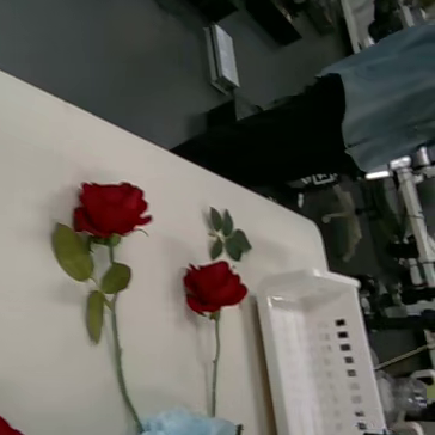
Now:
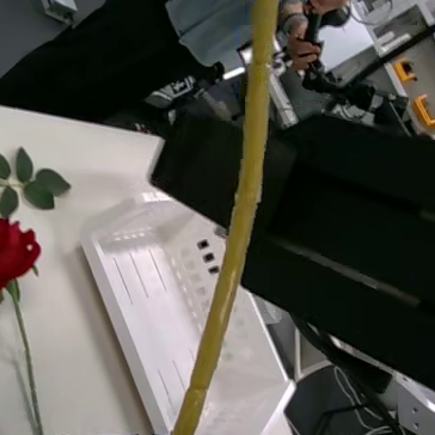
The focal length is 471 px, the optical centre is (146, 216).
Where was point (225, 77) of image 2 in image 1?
[368, 176]
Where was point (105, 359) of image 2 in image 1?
[255, 388]
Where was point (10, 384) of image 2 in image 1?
[201, 380]
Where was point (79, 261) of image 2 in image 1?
[250, 306]
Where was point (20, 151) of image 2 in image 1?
[226, 212]
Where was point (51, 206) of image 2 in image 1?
[238, 259]
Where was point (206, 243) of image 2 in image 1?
[343, 322]
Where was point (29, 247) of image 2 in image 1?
[237, 287]
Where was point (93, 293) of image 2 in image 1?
[254, 335]
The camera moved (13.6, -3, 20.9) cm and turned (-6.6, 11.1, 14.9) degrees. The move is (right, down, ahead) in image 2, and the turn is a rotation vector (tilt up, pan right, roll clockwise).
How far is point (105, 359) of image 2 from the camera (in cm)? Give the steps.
Match in image 1: (255, 388)
Lens distortion: small
Without the rotation = (255, 388) rotated by (6.6, -11.1, -14.9) degrees = (192, 305)
Parallax in x = 192 - 105 = 87 px
Pixels from centre = 192 - 146 = 46 px
Depth = (focal length * move right - pixels from centre * move ahead) / parallax = (471 * 13.6 - 46 * 20.9) / 87 = (6405.6 - 961.4) / 87 = 5444.2 / 87 = 62.6 cm
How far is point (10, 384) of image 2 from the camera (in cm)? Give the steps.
Match in image 1: (201, 380)
Lens distortion: small
Without the rotation = (201, 380) rotated by (6.6, -11.1, -14.9) degrees = (142, 313)
Parallax in x = 142 - 10 = 132 px
Pixels from centre = 142 - 146 = -4 px
Depth = (focal length * move right - pixels from centre * move ahead) / parallax = (471 * 13.6 - (-4) * 20.9) / 132 = (6405.6 - (-83.6)) / 132 = 6489.2 / 132 = 49.2 cm
